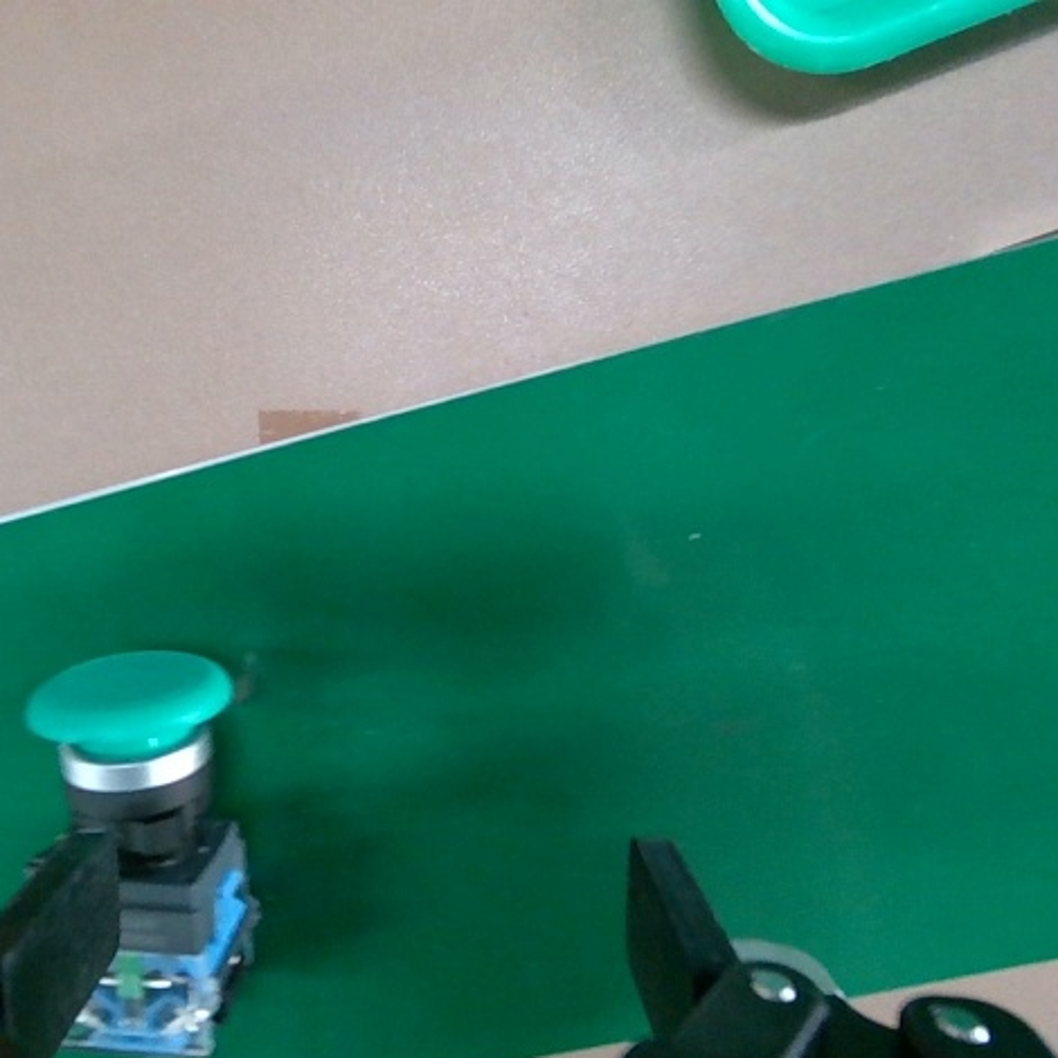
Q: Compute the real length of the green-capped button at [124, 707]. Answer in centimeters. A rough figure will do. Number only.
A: 4
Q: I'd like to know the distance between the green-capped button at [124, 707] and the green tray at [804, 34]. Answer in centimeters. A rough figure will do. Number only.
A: 21
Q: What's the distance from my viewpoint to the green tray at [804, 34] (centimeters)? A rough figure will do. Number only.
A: 20
